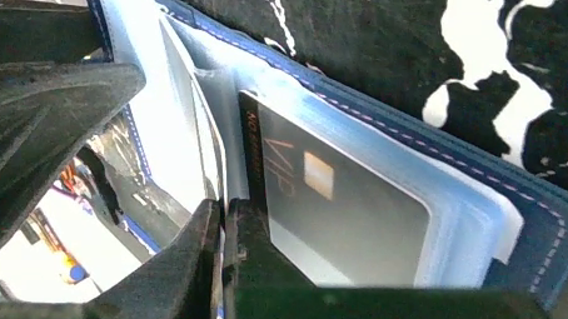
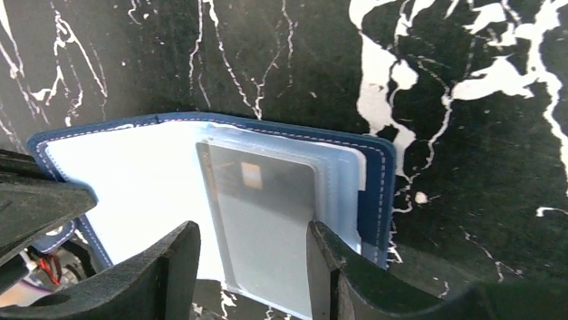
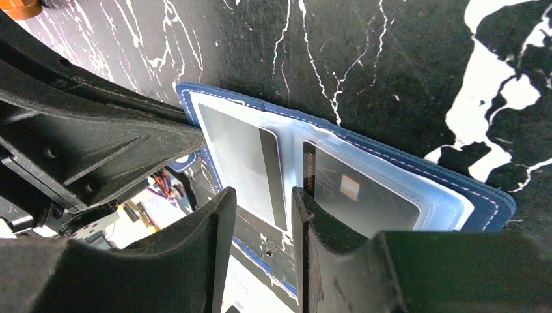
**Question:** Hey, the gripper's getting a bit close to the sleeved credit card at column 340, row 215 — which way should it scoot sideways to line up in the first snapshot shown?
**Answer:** right

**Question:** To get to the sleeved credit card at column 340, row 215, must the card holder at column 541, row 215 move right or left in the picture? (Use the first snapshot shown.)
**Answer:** left

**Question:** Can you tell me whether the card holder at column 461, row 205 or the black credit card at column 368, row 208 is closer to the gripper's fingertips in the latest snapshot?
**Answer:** black credit card

